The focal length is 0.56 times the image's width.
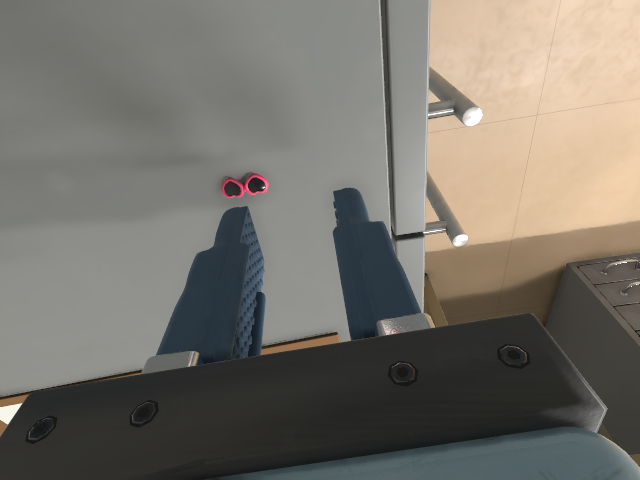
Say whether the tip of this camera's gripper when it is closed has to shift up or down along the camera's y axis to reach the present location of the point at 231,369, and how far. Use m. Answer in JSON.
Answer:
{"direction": "down", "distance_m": 0.028}

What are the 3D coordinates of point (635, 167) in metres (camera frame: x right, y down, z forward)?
(0.943, -0.217, 1.104)

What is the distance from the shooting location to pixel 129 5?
13.7 centimetres

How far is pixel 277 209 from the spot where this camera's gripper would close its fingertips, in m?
0.045

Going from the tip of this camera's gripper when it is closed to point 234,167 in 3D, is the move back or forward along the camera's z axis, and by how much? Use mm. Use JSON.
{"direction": "forward", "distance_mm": 26}

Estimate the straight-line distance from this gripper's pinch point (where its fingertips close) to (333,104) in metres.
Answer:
0.057

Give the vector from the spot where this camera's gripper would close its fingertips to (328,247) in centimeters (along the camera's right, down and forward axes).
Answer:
(1.4, 0.9, 5.8)

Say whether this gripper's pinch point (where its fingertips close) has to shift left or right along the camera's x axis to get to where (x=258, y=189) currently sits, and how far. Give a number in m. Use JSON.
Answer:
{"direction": "left", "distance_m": 0.021}

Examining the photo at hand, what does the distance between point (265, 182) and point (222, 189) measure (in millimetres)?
22

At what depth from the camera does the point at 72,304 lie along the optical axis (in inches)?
9.06

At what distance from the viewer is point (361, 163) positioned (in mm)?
181

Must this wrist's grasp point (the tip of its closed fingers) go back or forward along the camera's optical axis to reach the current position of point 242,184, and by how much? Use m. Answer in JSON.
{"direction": "forward", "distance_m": 0.030}

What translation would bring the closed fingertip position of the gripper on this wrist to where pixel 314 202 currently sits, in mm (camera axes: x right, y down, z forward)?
(7, -14, 40)

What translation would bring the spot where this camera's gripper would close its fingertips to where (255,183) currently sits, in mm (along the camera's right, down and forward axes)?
(-22, -23, 29)

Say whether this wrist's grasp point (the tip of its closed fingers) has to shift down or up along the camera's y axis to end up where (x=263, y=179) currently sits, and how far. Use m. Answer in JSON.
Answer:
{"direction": "up", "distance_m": 0.025}

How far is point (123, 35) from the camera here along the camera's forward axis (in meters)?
0.143

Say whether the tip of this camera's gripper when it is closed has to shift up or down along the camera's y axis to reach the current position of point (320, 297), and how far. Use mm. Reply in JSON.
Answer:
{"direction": "down", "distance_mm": 42}

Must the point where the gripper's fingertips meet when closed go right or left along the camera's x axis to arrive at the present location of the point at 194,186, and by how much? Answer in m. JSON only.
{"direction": "left", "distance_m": 0.053}
